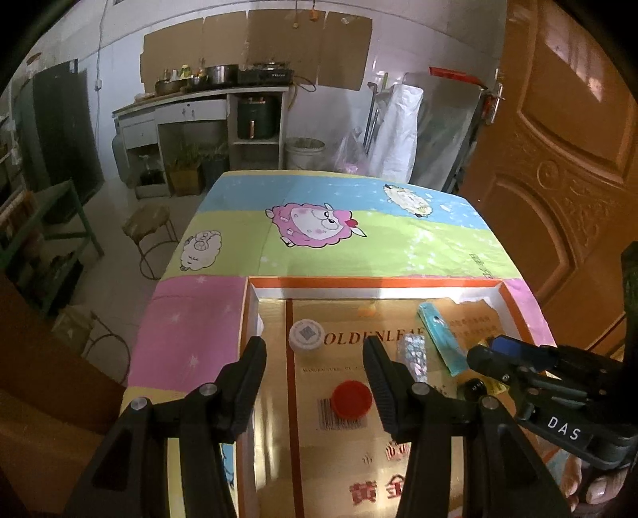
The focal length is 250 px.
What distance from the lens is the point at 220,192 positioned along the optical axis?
1.214ft

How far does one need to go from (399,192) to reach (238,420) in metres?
0.452

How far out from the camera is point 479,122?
0.692 meters

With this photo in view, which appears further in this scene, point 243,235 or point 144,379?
point 243,235

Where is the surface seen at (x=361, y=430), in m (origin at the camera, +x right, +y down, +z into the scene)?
(0.034, 0.114, 0.157)

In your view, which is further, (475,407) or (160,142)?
(160,142)

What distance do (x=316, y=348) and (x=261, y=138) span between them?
4.939ft

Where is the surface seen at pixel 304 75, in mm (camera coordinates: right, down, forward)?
(-85, -1446, 1298)

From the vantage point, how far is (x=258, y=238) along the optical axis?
11.61 inches

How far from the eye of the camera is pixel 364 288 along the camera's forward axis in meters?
0.229

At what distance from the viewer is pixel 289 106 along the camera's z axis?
1.435 metres

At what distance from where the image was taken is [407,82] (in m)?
1.324

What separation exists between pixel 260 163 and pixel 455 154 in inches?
46.60

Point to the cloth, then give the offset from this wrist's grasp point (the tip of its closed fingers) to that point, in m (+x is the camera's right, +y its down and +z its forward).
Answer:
[327, 247], offset (0.014, -0.072, 0.164)

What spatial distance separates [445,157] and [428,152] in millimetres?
202

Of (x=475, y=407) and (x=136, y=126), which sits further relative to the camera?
(x=136, y=126)

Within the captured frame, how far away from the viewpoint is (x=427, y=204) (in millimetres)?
413

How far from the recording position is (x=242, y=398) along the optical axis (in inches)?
3.03
